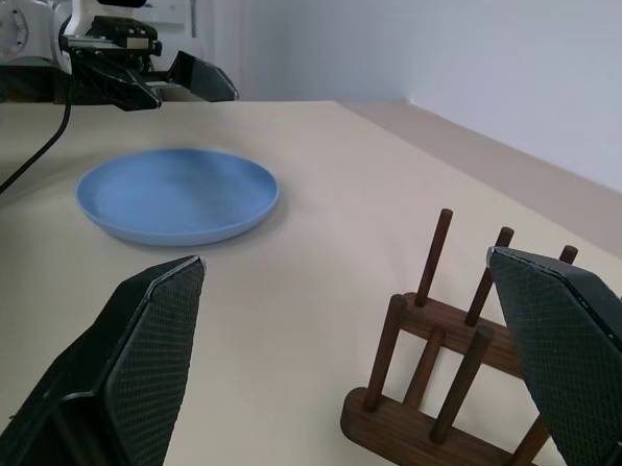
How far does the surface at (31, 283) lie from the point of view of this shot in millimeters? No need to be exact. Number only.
289
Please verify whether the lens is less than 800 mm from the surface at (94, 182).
Yes.
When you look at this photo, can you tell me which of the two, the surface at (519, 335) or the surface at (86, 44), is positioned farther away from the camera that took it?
surface at (86, 44)
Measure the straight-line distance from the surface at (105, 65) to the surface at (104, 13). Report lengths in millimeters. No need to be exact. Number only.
54
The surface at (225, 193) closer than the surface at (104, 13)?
No.
